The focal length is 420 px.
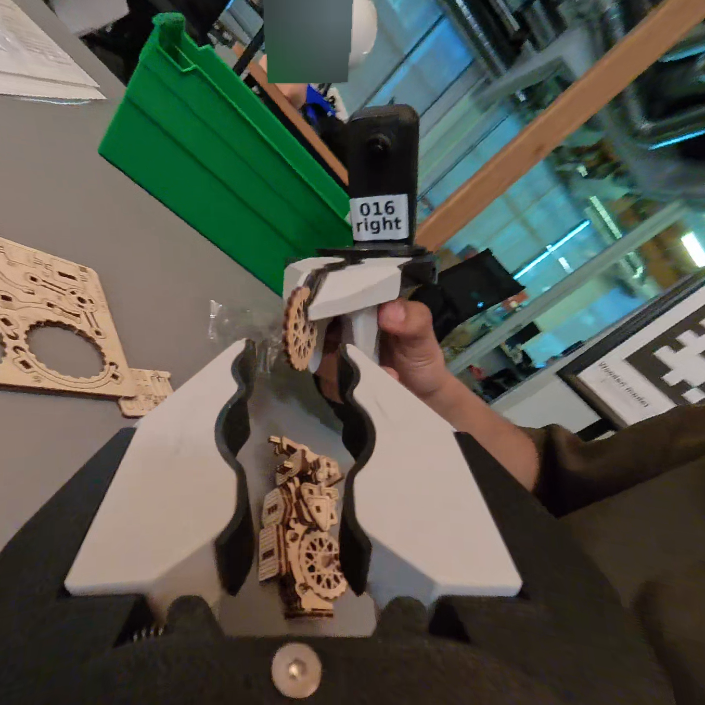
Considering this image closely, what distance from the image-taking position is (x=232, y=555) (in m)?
0.066

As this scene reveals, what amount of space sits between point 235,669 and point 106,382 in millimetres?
164

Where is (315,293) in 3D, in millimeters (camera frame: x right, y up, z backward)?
(-17, 23, -175)

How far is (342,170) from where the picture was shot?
1.563m

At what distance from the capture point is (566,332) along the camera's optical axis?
15.820ft

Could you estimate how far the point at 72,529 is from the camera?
6.4cm

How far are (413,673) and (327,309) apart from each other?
0.451 feet

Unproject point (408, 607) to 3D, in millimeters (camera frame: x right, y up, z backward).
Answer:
(8, -37, -58)

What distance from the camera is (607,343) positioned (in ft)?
2.597

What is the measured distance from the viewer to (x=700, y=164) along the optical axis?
11.823 feet

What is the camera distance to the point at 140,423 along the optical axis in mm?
89

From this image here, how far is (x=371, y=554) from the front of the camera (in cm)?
6.9

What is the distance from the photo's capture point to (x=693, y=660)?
229mm

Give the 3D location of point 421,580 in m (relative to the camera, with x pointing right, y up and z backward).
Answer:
(0.010, -0.036, -0.063)
